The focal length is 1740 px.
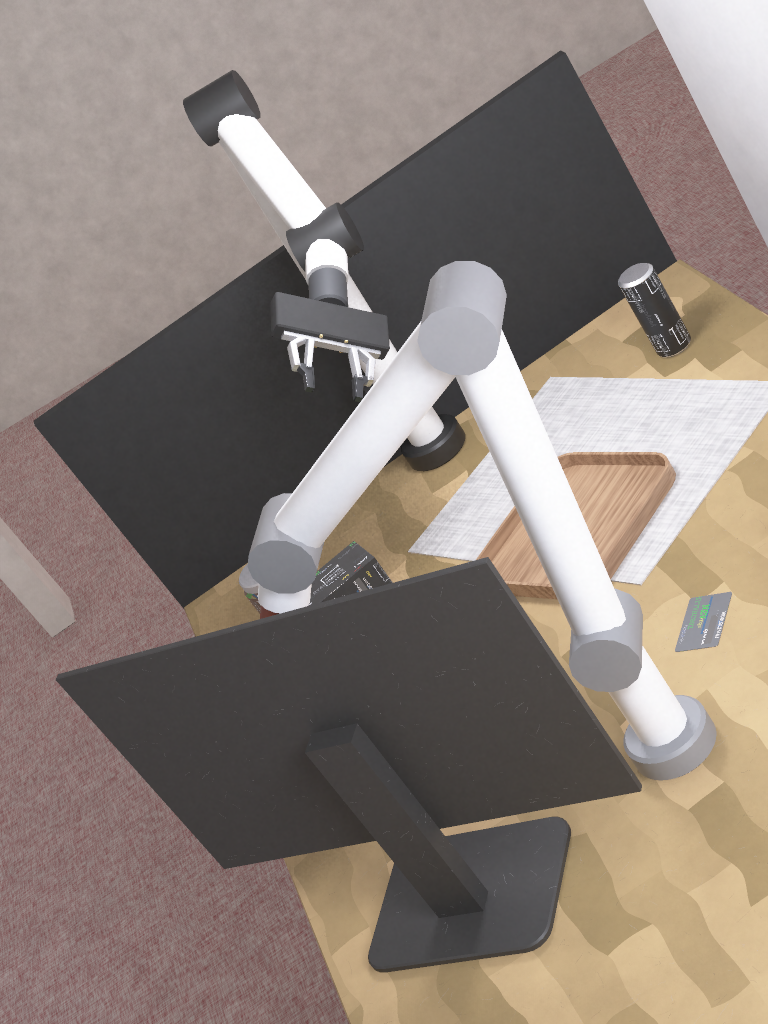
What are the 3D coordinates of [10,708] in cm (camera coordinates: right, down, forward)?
(-91.9, 48.4, 428.3)

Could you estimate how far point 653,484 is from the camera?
222.9cm

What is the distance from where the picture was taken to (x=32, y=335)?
5.576m

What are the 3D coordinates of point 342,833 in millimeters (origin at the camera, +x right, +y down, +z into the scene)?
(-43, 337, 1823)

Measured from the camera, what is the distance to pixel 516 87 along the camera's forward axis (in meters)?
2.530

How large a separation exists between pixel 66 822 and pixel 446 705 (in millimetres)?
2298

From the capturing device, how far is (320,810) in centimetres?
180.5

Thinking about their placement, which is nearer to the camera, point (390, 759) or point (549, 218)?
point (390, 759)

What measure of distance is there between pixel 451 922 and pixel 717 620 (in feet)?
1.509

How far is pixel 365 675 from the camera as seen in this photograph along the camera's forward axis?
64.91 inches

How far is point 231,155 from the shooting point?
2.364 meters

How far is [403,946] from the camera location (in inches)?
72.16

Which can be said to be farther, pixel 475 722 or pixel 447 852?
pixel 447 852

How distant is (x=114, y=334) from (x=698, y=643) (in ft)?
12.852

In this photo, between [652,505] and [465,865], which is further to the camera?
[652,505]

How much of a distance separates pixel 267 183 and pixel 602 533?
0.642 m

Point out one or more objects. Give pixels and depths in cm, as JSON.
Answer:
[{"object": "card", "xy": [703, 622], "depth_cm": 198.3}, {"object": "monitor", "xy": [377, 751], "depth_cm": 171.4}]

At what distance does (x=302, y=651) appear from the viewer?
1.647m
